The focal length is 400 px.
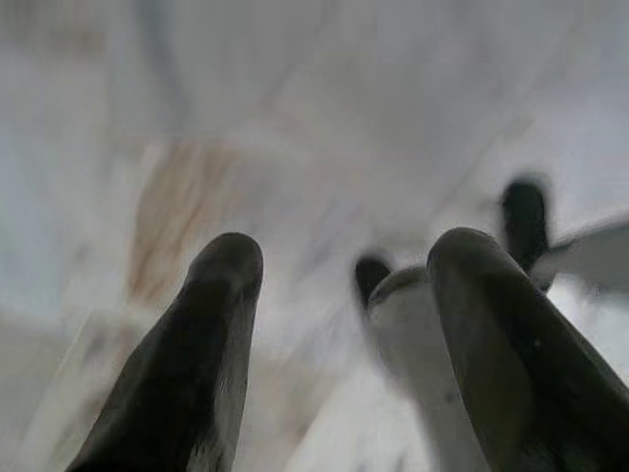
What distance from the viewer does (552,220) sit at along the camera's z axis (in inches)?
24.70

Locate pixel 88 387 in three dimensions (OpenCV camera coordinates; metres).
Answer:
(-0.403, 0.266, 0.699)

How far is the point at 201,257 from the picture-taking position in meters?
0.102

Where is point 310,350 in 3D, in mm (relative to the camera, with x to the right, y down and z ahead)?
(-8, 190, 670)

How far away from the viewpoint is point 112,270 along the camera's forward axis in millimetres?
665

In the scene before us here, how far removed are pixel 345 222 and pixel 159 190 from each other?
30.6 centimetres

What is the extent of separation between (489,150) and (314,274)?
13.33 inches

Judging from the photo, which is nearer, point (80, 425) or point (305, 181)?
point (305, 181)

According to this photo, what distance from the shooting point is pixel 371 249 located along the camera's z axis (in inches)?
25.19

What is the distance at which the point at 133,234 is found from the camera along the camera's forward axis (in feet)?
2.145

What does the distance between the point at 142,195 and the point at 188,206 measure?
7.8 centimetres

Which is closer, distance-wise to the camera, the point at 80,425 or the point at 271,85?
the point at 271,85

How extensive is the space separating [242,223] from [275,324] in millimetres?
177

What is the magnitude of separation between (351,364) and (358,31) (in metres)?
0.530

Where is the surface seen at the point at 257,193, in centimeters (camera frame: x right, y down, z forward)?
(-9.1, -7.2, 63.3)

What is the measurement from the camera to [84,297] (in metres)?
0.674

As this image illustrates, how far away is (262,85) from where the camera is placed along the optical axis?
23.81 inches

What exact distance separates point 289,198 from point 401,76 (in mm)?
253

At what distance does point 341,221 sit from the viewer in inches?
24.99

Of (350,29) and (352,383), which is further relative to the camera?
(352,383)

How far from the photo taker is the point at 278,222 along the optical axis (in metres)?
0.639
